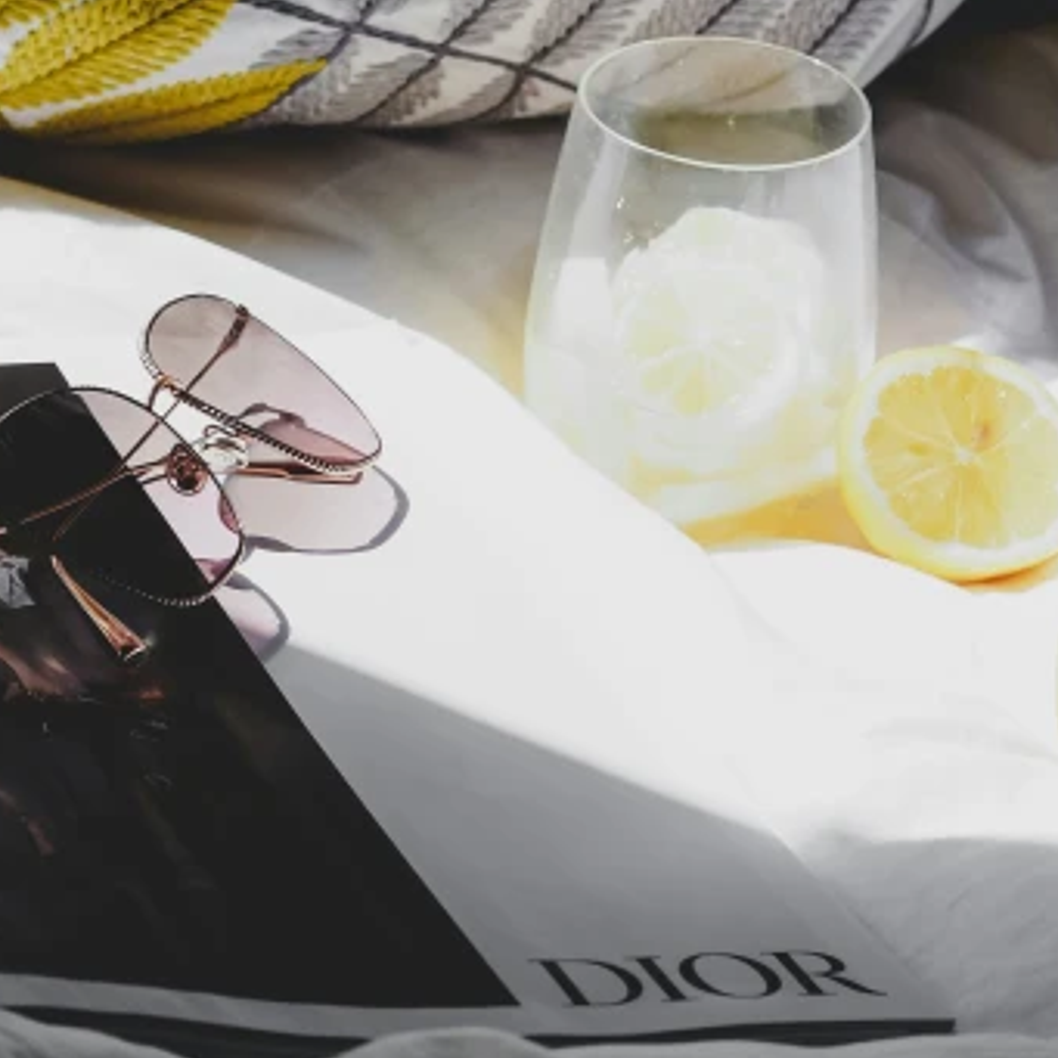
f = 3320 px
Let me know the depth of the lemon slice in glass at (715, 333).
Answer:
31.7 inches.
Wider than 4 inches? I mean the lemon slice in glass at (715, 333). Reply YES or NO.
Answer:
NO.
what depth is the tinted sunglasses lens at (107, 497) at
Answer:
28.8 inches.
